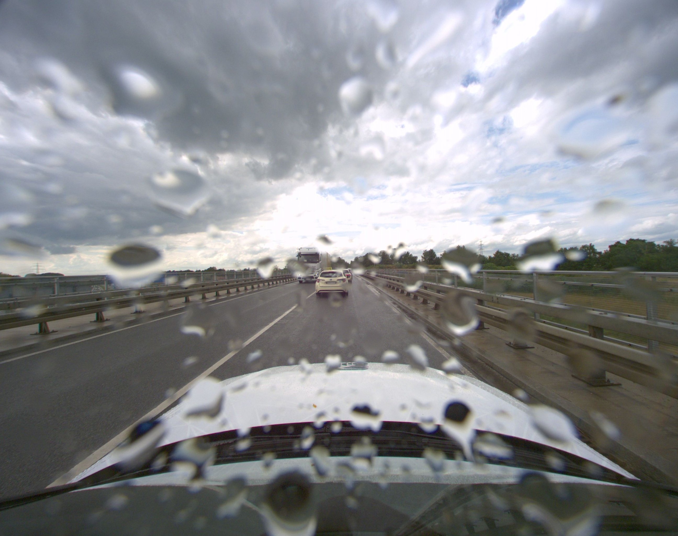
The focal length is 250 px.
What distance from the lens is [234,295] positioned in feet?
47.0

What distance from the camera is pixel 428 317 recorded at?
713 cm

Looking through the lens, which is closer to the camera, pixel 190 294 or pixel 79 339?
pixel 79 339

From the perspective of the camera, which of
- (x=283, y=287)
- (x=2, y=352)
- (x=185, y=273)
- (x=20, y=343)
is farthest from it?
(x=283, y=287)

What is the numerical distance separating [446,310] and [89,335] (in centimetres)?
954

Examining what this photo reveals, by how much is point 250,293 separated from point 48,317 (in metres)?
10.1

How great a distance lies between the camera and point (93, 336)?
591 centimetres

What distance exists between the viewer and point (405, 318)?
7302mm

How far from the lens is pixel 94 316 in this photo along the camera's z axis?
8.10 m

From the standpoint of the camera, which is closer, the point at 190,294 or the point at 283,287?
the point at 190,294

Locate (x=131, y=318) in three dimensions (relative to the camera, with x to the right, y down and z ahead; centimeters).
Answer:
(-641, 156, 766)

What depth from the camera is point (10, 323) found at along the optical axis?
5.22 metres

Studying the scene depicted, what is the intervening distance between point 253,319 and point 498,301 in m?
6.44

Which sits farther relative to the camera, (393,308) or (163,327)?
(393,308)

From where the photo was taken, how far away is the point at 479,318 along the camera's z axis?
5.09 meters

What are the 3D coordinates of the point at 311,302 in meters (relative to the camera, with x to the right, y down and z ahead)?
(-1.43, 1.56, 11.23)

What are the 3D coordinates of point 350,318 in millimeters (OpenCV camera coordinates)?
(197, 1514, 7509)

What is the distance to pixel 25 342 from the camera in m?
5.21

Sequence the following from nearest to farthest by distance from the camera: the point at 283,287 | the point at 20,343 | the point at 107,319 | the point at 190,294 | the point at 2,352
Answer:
the point at 2,352
the point at 20,343
the point at 107,319
the point at 190,294
the point at 283,287

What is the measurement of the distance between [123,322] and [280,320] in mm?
4501

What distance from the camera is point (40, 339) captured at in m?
5.49

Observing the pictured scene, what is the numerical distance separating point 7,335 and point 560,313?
36.4ft

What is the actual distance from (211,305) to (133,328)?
13.6 feet
